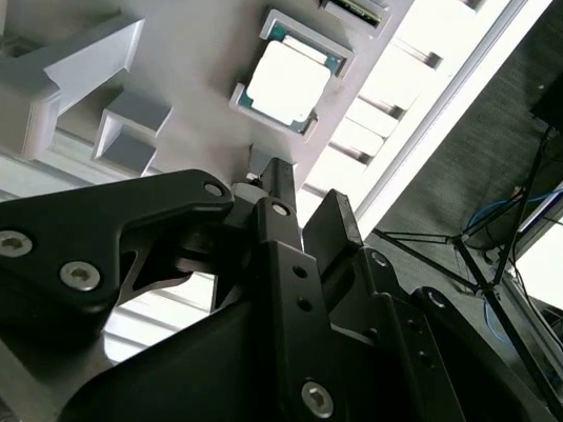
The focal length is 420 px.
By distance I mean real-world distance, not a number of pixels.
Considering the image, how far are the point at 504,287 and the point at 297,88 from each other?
982 mm

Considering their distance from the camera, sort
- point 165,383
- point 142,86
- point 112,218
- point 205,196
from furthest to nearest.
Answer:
1. point 142,86
2. point 205,196
3. point 112,218
4. point 165,383

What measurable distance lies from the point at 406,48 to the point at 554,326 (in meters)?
1.672

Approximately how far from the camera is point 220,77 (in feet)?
0.899

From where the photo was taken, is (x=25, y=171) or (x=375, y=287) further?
(x=25, y=171)

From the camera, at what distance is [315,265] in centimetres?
9.8

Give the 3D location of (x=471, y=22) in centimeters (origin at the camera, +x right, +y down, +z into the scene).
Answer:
(11.9, -11.8, 26.4)

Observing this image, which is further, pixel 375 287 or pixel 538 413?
pixel 375 287

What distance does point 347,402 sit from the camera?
6.5cm

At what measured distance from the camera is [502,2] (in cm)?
25.9

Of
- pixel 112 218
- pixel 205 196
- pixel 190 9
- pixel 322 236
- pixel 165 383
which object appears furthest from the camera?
pixel 190 9

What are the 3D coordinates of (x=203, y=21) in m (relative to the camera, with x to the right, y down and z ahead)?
(-0.048, -0.116, 0.256)

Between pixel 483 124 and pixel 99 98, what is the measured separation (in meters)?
1.142

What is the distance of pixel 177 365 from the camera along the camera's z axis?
0.065 metres

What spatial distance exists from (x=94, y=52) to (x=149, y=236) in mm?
147

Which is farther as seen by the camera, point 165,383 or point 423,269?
point 423,269

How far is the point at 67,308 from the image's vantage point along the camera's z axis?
0.062 meters

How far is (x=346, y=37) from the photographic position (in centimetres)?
26.1

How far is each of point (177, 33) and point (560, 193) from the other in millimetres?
1060

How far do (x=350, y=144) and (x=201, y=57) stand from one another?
120mm

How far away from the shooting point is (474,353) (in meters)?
0.099

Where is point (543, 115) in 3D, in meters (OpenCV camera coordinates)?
(0.686, -0.251, 1.102)

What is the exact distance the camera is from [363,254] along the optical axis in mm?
124
